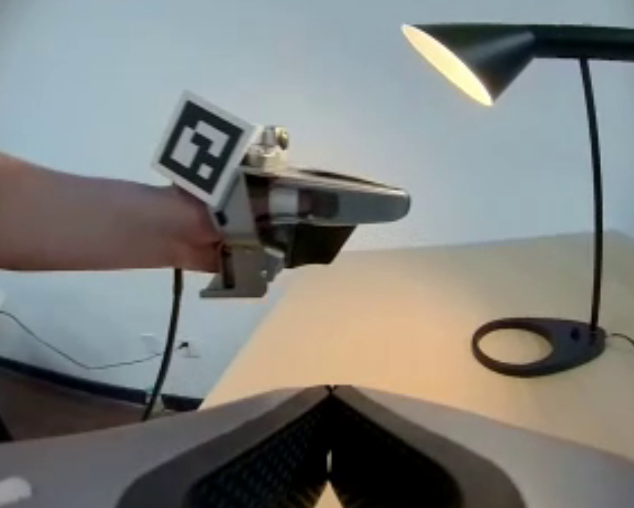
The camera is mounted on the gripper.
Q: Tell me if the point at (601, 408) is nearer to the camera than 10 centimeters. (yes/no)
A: no
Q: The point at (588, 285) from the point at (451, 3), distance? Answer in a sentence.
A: A string stretched from the point at (588, 285) to the point at (451, 3) would measure 78.9 centimeters.
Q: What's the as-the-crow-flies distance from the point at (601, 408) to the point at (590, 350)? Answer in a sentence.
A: As the crow flies, the point at (601, 408) to the point at (590, 350) is 10.7 centimeters.
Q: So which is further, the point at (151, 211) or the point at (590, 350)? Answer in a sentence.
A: In this photo, of the point at (151, 211) and the point at (590, 350), the more distant one is the point at (590, 350).
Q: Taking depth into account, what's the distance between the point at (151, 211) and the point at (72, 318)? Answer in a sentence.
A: The estimated distance from the point at (72, 318) to the point at (151, 211) is 155.1 centimeters.
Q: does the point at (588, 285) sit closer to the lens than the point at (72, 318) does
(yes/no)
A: yes
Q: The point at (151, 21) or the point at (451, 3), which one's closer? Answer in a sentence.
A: Weighing the point at (451, 3) against the point at (151, 21) for camera distance, the nearer is the point at (451, 3).
